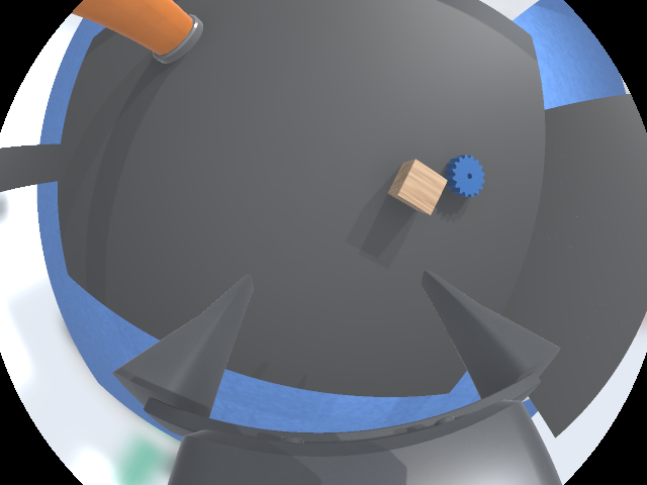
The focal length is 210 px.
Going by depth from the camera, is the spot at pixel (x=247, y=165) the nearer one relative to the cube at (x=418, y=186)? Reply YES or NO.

NO

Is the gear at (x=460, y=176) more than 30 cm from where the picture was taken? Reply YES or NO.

NO

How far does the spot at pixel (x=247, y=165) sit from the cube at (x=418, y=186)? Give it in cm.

18.3

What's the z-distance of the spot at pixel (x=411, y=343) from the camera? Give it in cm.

27.3

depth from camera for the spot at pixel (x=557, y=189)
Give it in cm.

30.6

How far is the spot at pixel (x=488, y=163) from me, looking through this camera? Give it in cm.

20.1

